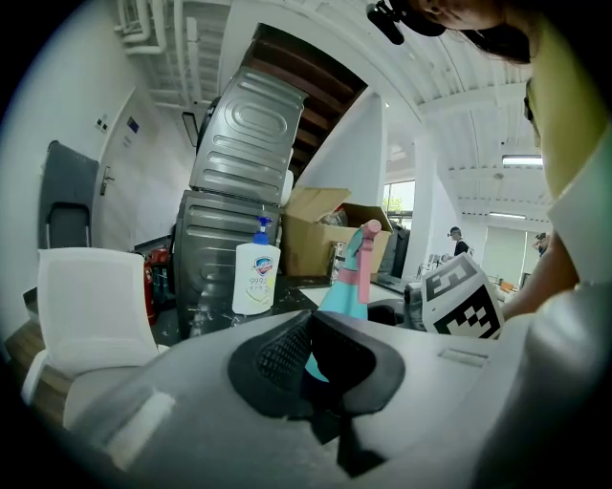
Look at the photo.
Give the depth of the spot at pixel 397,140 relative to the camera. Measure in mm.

about 1811 millimetres

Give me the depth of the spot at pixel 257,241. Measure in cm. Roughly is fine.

about 28 centimetres

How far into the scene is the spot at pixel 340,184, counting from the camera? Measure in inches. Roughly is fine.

about 60 inches

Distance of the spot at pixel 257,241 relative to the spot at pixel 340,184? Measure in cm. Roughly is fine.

about 148 centimetres

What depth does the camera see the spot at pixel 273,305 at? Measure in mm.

about 327 millimetres

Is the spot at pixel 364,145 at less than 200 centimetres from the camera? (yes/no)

yes

